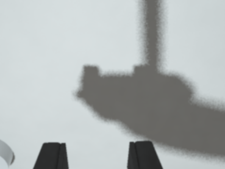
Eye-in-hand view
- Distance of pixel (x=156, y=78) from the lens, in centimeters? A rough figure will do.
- 23 centimeters
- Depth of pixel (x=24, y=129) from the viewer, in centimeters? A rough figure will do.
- 26 centimeters
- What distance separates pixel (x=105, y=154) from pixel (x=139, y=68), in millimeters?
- 133 millimeters
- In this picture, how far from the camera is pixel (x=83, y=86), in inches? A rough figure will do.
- 9 inches
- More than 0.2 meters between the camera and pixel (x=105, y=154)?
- Yes
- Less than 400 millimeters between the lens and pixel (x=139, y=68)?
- Yes
